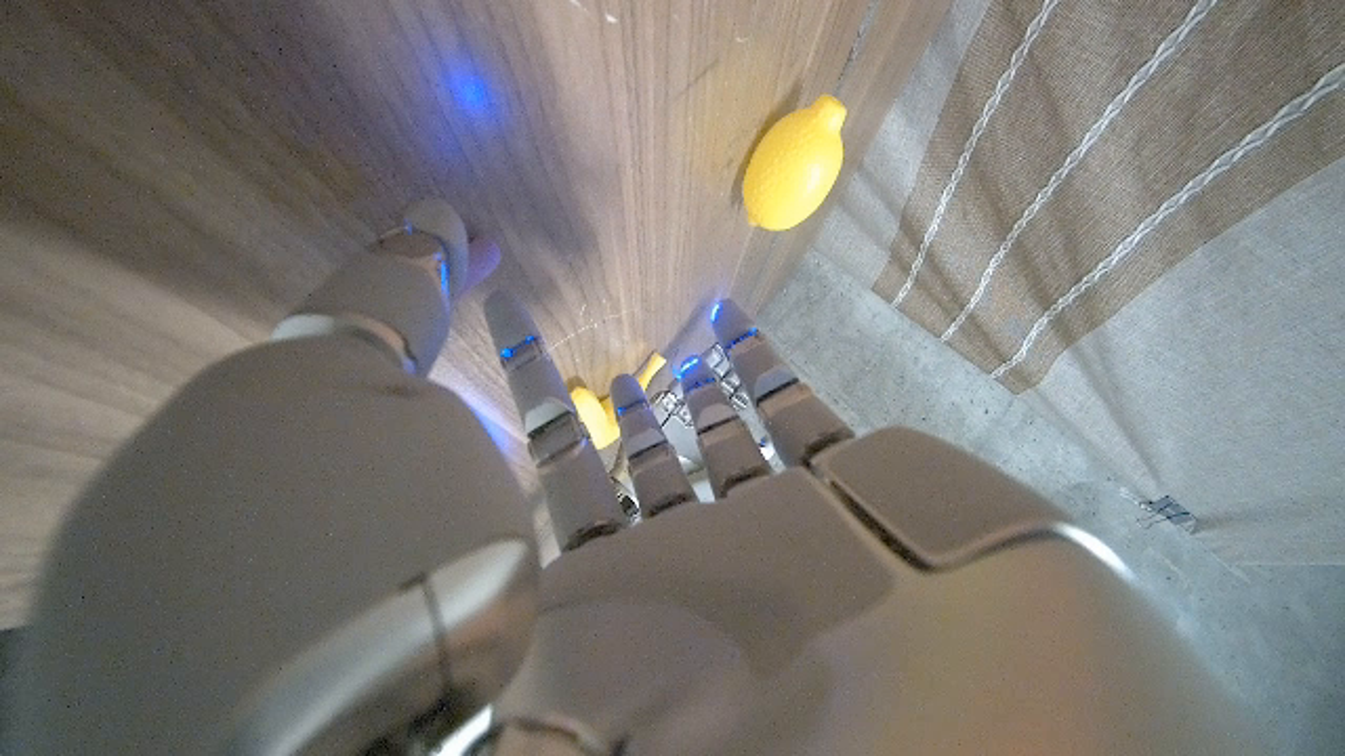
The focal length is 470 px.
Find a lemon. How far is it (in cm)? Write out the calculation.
Location: (801, 150)
Edges: (762, 141), (831, 185)
Apparent size = √((831 - 762)² + (185 - 141)²) = 82 px
Real size ≈ 5.1 cm
Depth = focal length · real size / apparent size = 470 · 5.1 / 82 = 29.2 cm
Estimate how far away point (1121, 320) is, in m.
0.606
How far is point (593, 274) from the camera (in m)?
0.242
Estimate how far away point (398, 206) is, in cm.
12.5
